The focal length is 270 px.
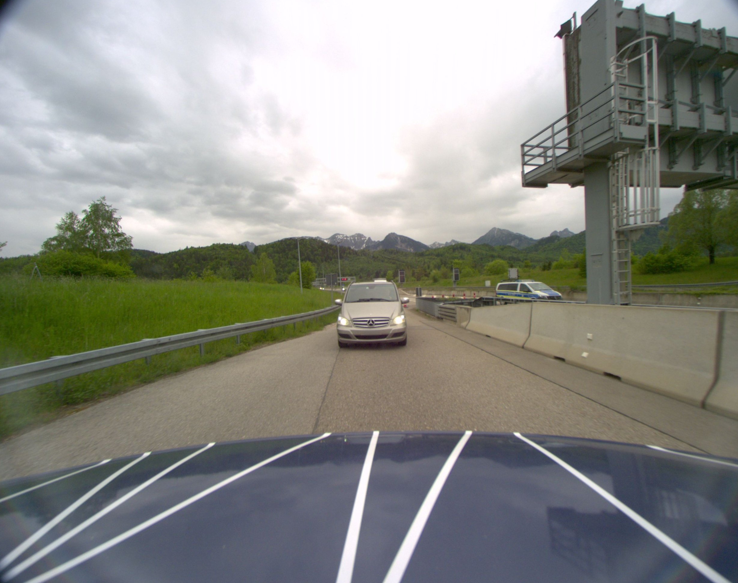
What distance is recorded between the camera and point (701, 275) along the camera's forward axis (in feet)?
104

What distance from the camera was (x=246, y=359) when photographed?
23.2 ft

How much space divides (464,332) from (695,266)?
4996cm

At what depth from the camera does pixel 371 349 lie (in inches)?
307

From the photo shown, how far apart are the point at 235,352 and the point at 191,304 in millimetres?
5922

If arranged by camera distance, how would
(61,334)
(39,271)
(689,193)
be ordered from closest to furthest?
(61,334) < (689,193) < (39,271)

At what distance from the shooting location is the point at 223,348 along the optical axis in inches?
333

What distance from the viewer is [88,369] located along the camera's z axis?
416cm

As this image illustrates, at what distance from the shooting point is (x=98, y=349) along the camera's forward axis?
6667mm

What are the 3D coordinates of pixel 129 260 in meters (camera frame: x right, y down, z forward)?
(-29.92, -3.89, 35.38)

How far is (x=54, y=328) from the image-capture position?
6.66 m

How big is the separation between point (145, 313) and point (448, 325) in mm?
11508

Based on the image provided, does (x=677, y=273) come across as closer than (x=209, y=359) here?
No

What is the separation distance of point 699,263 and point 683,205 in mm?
8692

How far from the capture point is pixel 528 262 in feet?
199

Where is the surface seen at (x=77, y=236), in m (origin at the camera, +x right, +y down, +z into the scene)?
(-31.74, -5.94, 31.03)

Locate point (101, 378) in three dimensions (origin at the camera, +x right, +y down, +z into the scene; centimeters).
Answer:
(-410, 134, 434)

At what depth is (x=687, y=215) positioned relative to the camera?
3603cm

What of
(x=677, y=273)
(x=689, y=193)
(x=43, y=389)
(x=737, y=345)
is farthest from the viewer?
(x=677, y=273)

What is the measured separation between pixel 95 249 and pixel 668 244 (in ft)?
249

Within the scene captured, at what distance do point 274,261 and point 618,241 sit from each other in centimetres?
6293

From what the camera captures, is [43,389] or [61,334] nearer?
[43,389]

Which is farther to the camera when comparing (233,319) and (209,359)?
(233,319)
